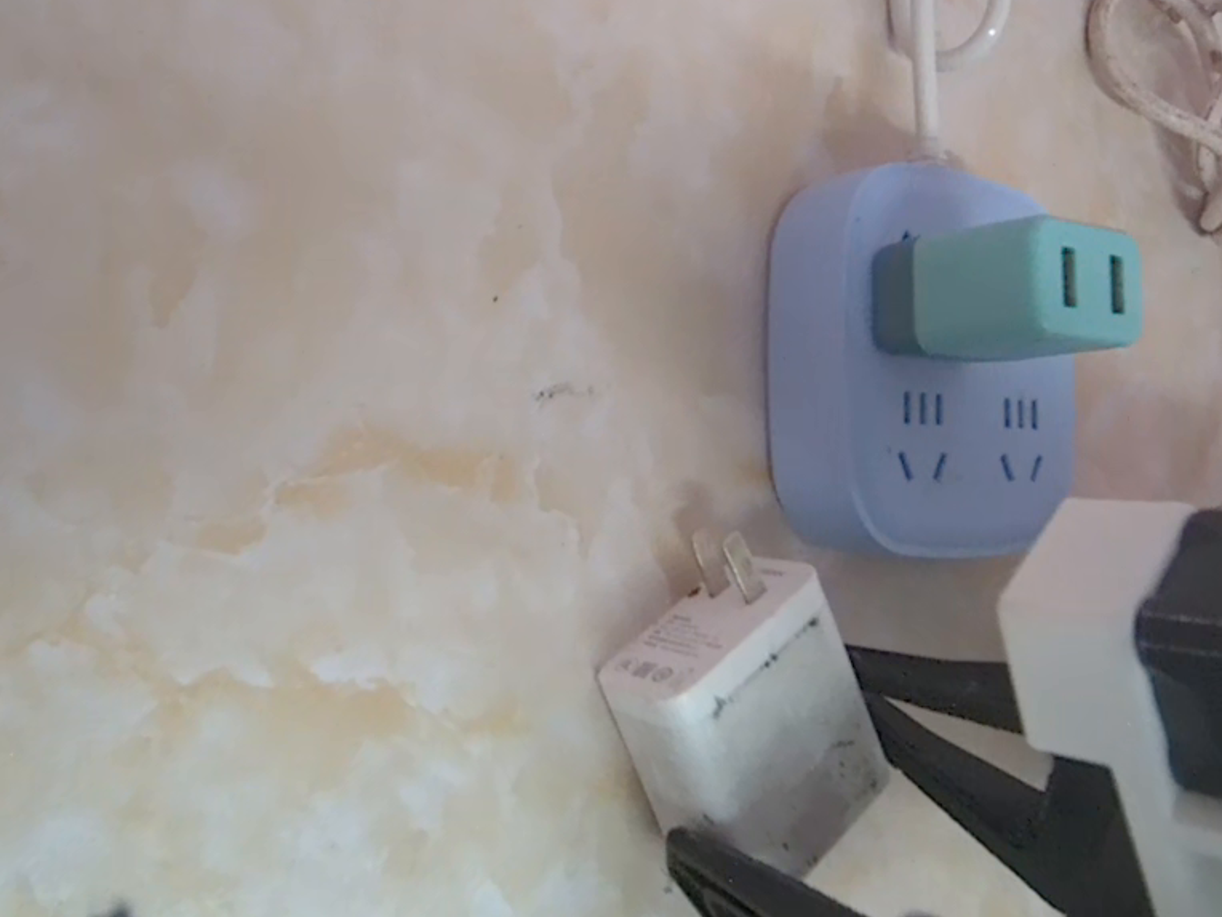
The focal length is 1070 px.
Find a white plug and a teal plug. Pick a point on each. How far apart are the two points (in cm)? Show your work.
White plug: pixel (742, 725), depth: about 24.0 cm
Teal plug: pixel (1006, 301), depth: about 23.9 cm
Difference across the image: about 10.6 cm
Depth difference = 24.0 - 23.9 = 0.1 cm
Distance = sqrt(difference across the image^2 + depth difference^2) = sqrt(10.6^2 + 0.1^2) = 10.6 cm
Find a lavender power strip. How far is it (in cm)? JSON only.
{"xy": [926, 389], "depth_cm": 28.0}
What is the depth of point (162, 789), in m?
0.204
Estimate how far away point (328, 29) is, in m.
0.231
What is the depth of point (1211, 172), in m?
0.393
